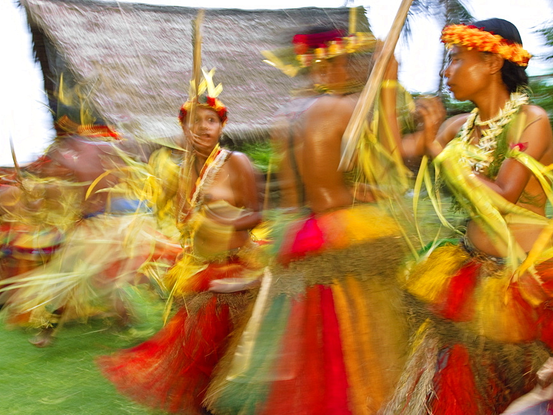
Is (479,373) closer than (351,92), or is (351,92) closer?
(479,373)

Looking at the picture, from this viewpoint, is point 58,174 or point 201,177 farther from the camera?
point 58,174

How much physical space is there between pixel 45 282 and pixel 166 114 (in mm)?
3986

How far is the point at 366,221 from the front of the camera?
7.06 feet

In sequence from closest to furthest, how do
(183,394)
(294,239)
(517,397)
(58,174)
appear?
(517,397), (294,239), (183,394), (58,174)

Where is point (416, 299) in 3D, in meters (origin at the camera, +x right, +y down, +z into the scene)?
(0.55, 0.36, 2.01)

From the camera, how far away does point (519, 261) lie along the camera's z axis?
6.07 ft

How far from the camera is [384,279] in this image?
84.9 inches

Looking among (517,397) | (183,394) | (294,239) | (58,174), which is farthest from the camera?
(58,174)

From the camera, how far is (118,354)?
3.19m

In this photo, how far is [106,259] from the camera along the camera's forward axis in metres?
4.01

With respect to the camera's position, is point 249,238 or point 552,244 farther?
point 249,238

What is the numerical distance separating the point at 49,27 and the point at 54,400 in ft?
19.6

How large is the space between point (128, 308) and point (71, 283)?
0.65 metres

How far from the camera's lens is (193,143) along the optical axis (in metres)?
3.11

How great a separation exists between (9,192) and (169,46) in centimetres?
374

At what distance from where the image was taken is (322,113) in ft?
7.12

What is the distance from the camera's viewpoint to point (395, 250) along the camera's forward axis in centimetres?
213

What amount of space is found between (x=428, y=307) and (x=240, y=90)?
21.7 ft

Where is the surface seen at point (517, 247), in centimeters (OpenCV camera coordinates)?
(88, 15, 187)

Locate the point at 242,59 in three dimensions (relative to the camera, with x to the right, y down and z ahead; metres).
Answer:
(-0.57, -2.47, 8.65)

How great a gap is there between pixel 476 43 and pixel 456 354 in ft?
3.91

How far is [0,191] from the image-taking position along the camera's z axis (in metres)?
6.47
